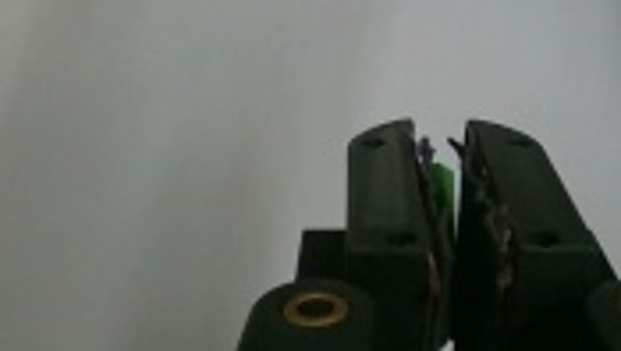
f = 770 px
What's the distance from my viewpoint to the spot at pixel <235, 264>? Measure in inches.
About 8 in
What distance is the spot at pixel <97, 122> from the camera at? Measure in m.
About 0.22 m
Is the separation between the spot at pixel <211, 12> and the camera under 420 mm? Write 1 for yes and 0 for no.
1
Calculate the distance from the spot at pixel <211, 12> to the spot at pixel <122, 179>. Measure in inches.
About 2 in
